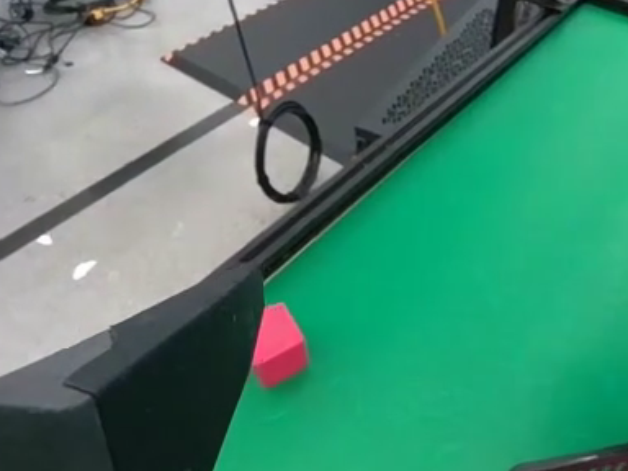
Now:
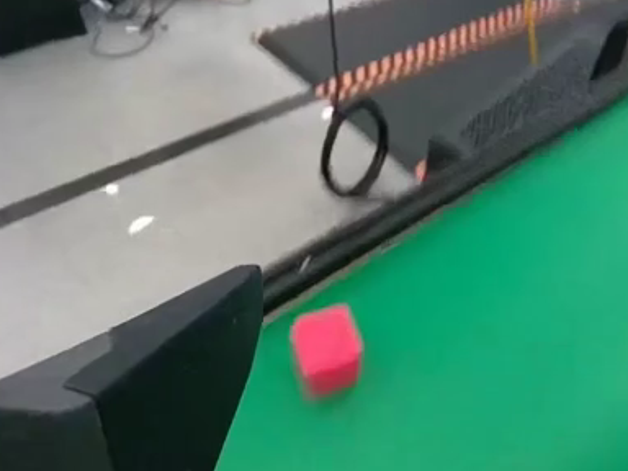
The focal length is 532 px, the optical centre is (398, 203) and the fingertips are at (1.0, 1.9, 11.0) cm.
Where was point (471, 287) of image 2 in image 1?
[404, 260]
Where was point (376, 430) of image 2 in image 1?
[331, 409]
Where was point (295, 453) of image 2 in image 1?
[257, 445]
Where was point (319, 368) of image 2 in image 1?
[265, 363]
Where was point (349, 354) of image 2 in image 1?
[291, 346]
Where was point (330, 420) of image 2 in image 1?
[284, 406]
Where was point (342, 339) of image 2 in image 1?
[282, 335]
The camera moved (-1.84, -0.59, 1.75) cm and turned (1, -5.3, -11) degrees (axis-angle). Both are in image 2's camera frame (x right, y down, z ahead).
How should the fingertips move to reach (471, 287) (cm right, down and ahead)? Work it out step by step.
Match in image 1: (404, 260)
Lens distortion: small
Without the rotation = (404, 260) rotated by (-1, 5.3, 11) degrees = (441, 274)
Shift in x = 441 − 471 = -30 px
Pixels from centre = 441 − 398 = 43 px
Depth = (focal length × move right − pixels from centre × move ahead) ÷ shift = (532 × (-1.84) − 43 × 1.75) ÷ (-30) = (-978.88 − 75.25) ÷ (-30) = -1054.13 ÷ (-30) = 35.1 cm
Right of the camera = (x − centre x) × depth ÷ focal length = (471 − 398) × 35.1 ÷ 532 = 4.8 cm
Down from the camera = (y − centre y) × depth ÷ focal length = (287 − 203) × 35.1 ÷ 532 = 5.5 cm
Offset = (right, down, depth) − fingertips = (4.8, 5.5, 35.1) − (1.0, 1.9, 11.0) = (3.8, 3.6, 24.1) cm
Would closing now pinch that exact spot? no
